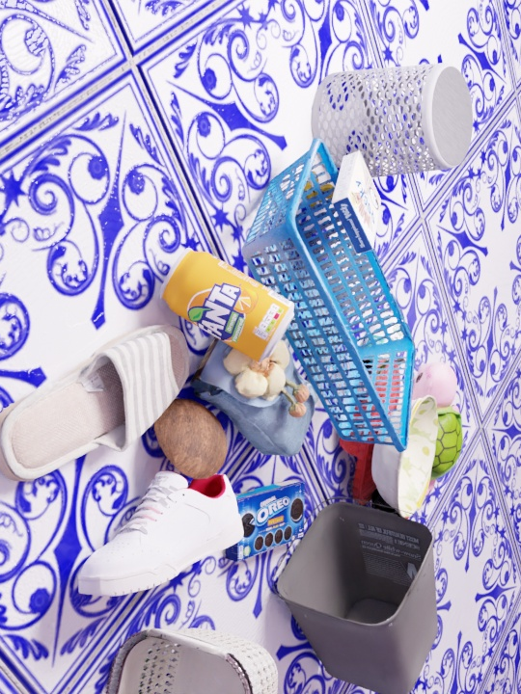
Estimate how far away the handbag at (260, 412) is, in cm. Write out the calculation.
Endpoints: (211, 346), (308, 431)
Actual size ~ 16.1 cm
Size in pixels = sqrt((308 - 211)**2 + (431 - 346)**2) = 129 px
Focal length ~ 890 px
Distance = focal length * actual size / size in pixels = 890 * 16.1 / 129 = 111.1 cm
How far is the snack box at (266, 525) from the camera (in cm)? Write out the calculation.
Endpoints: (225, 551), (305, 524)
Actual size ~ 11.4 cm
Size in pixels = sqrt((305 - 225)**2 + (551 - 524)**2) = 84 px
Distance = focal length * actual size / size in pixels = 890 * 11.4 / 84 = 120.8 cm
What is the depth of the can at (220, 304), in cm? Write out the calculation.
Endpoints: (171, 271), (283, 336)
Actual size ~ 14.8 cm
Size in pixels = sqrt((283 - 171)**2 + (336 - 271)**2) = 129 px
Distance = focal length * actual size / size in pixels = 890 * 14.8 / 129 = 102.1 cm
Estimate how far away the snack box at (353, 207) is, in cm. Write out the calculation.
Endpoints: (341, 161), (374, 249)
Actual size ~ 12.4 cm
Size in pixels = sqrt((374 - 341)**2 + (249 - 161)**2) = 94 px
Distance = focal length * actual size / size in pixels = 890 * 12.4 / 94 = 117.4 cm
